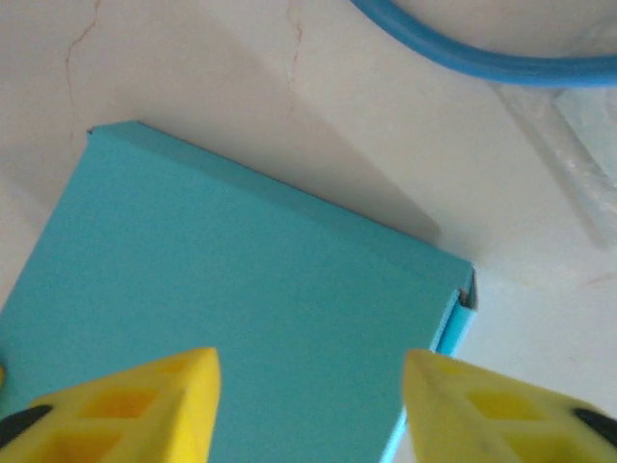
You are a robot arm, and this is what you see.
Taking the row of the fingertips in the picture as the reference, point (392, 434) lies below it.
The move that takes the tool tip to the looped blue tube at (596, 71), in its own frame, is 8.4 cm right, 6.5 cm up and 5.2 cm forward.
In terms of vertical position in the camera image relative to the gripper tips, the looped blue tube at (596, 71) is further up.
